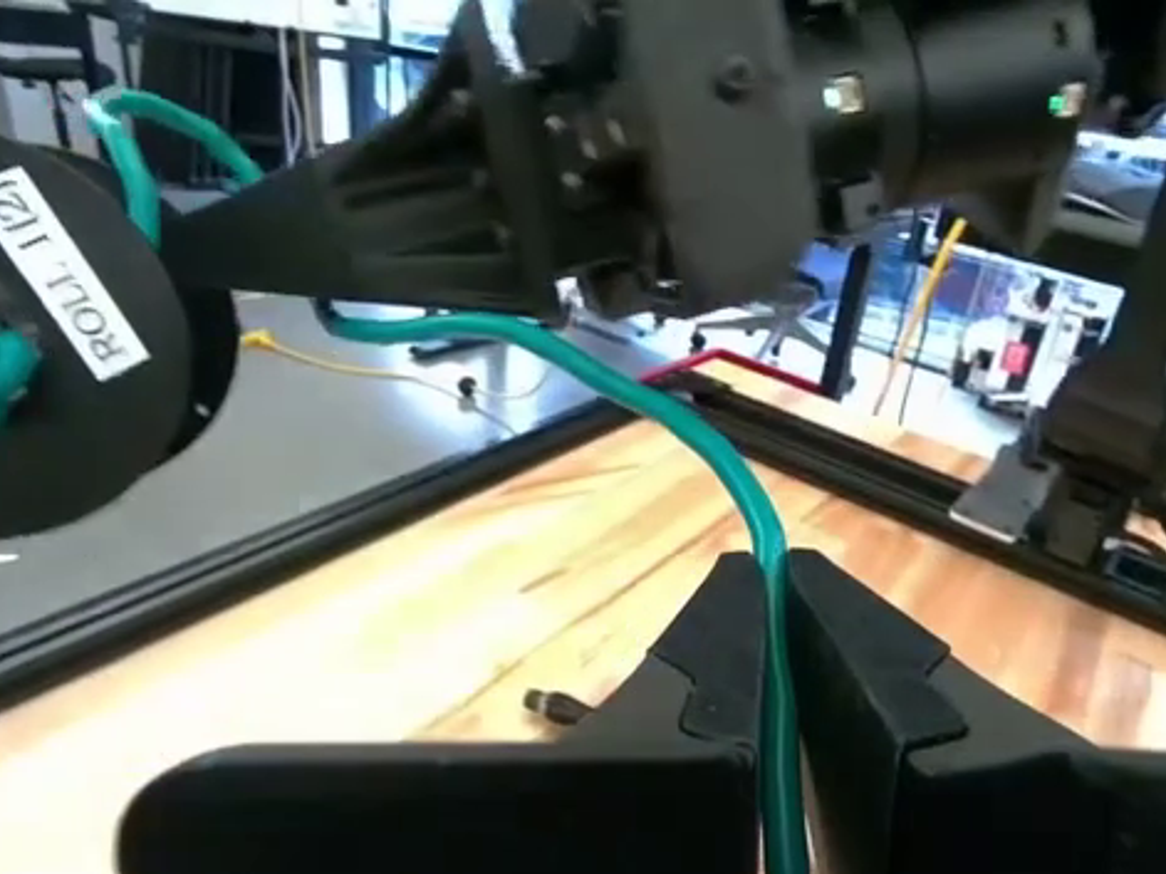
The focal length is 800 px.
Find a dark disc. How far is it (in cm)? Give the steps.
Location: (1, 484)
Endpoints: (37, 149), (37, 531)
Size in the image = 531 - 149 = 382 px
True size ≈ 6.2 cm
Depth = focal length × true size / size in the image = 800 × 6.2 / 382 = 13.0 cm
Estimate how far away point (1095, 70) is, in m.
0.188
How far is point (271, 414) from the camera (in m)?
2.333
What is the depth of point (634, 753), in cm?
3.5
